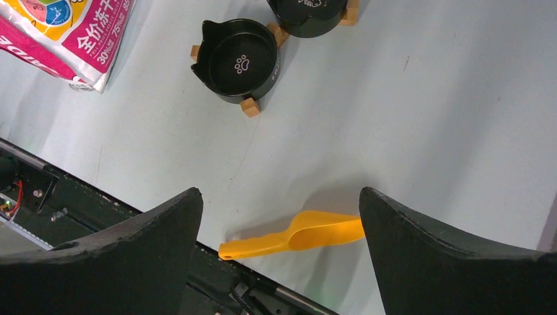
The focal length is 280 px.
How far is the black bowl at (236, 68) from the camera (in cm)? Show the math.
Real size ≈ 13.4 cm
Edges: (226, 101), (248, 19)
Apparent size = √((248 − 226)² + (101 − 19)²) = 85 px
Distance = focal length × real size ÷ apparent size = 280 × 13.4 ÷ 85 = 44.1 cm
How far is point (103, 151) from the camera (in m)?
0.510
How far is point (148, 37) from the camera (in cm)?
52.8
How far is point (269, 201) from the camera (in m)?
0.445
